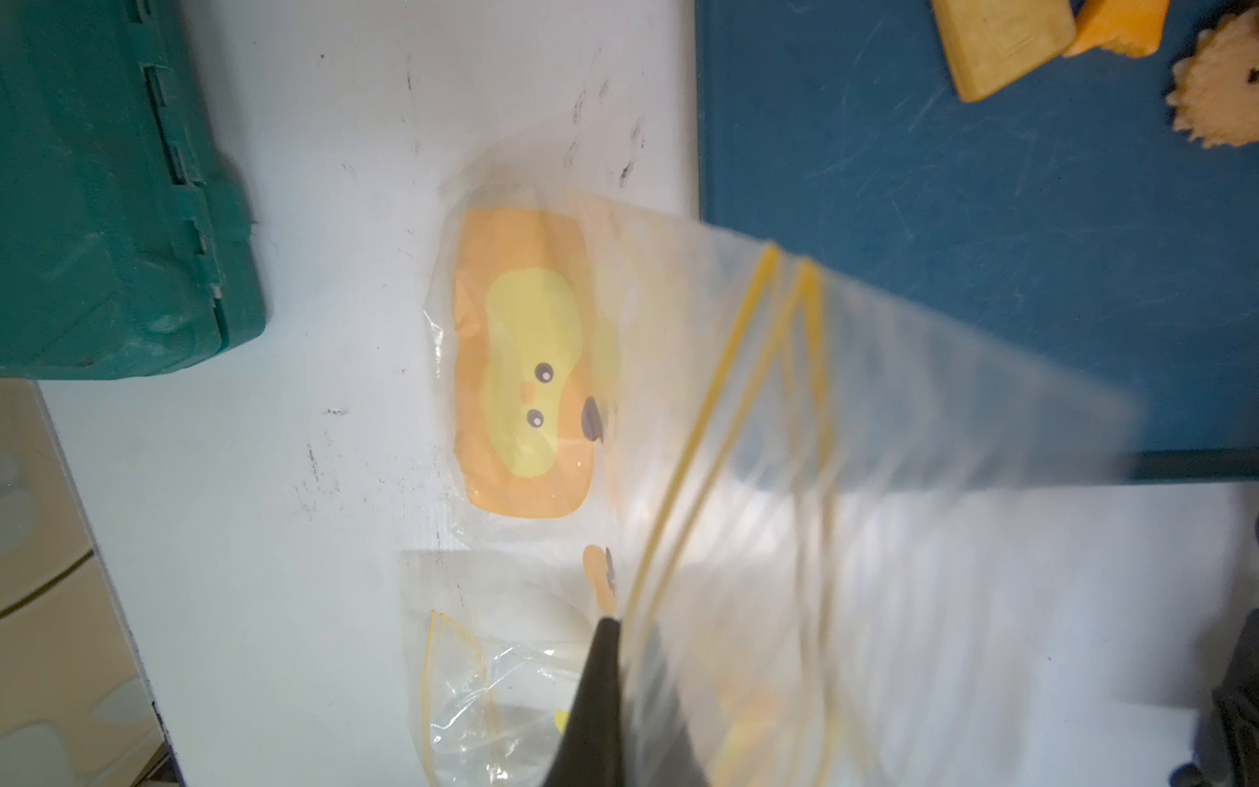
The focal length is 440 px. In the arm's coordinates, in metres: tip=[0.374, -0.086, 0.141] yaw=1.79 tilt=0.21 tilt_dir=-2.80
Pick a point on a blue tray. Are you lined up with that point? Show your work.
Blue tray: at (1029, 208)
Spot straight below the gripper: (634, 434)
Gap right in the picture ≈ 0.154 m
Gap up in the picture ≈ 0.094 m
Picture right, in the arm's axes = (cos(yaw), sin(yaw)) = (cos(1.79), sin(1.79)) = (-0.217, 0.976)
Picture up, in the arm's axes = (-sin(yaw), cos(yaw)) = (-0.976, -0.217)
Move = gap right × picture right + gap up × picture up = 0.154 × (-0.217, 0.976) + 0.094 × (-0.976, -0.217) = (-0.125, 0.130) m
New position = tip + move = (0.374, -0.086) + (-0.125, 0.130) = (0.249, 0.044) m
Length of the move = √((-0.125)² + 0.130²) = 0.180 m
Lined up (within 0.02 m)? 0.180 ≥ 0.02, so no
